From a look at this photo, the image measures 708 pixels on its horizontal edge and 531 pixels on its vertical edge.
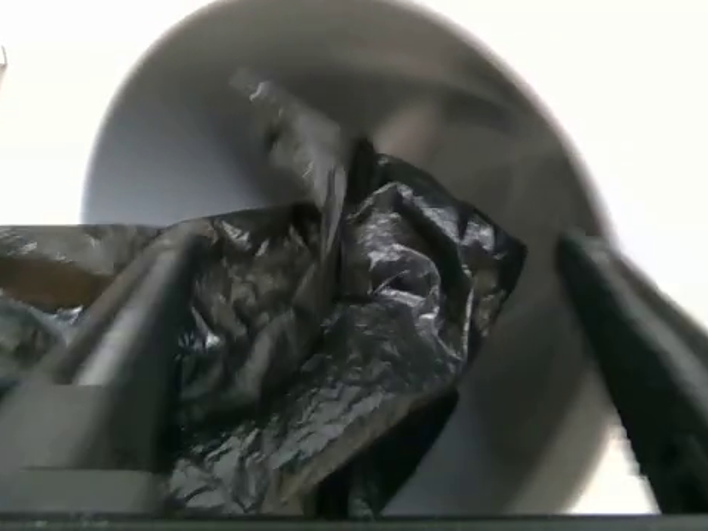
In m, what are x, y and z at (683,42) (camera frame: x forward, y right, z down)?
(0.293, 0.203, -0.138)

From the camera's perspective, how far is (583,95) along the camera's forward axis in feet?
1.042

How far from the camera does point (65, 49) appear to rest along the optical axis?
20.10 inches

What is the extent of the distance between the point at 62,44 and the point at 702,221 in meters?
0.616

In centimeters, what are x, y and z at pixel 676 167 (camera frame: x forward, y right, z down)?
(30.3, 20.5, -6.2)

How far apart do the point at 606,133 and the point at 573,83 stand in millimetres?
40

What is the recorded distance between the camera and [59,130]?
536 mm

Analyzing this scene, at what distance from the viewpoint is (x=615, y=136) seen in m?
0.317

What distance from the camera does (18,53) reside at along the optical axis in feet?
1.779

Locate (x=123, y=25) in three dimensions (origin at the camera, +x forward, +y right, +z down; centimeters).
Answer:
(47.2, -23.2, -24.2)

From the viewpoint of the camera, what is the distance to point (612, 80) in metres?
0.310

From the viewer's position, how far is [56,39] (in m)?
0.514

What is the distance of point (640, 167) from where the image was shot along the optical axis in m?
0.312

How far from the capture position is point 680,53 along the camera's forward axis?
29.4cm
